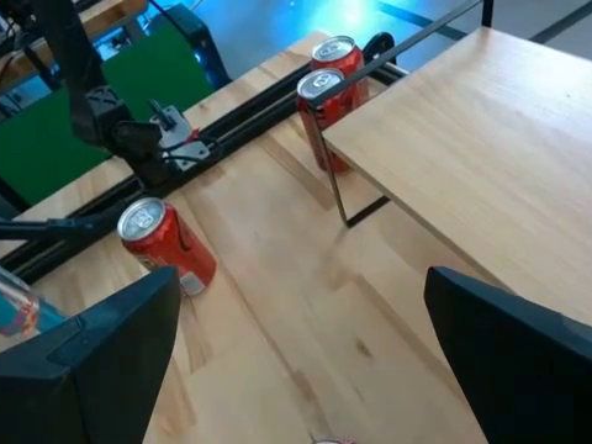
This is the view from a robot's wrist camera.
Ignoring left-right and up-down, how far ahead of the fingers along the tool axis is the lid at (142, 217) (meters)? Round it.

0.29 m more.

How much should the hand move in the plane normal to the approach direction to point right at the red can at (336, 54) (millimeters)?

It's 62 mm right and 71 mm up.

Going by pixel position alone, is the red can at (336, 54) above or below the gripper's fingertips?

The red can at (336, 54) appears above the gripper's fingertips in the picture.

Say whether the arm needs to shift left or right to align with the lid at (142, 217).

Going by the photo, left.

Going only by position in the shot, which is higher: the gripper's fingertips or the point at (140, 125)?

The point at (140, 125) is higher in the shot.

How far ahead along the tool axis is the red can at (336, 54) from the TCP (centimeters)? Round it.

Looks like 43 cm.

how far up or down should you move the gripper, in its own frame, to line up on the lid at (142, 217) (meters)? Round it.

Shift 0.09 m down.

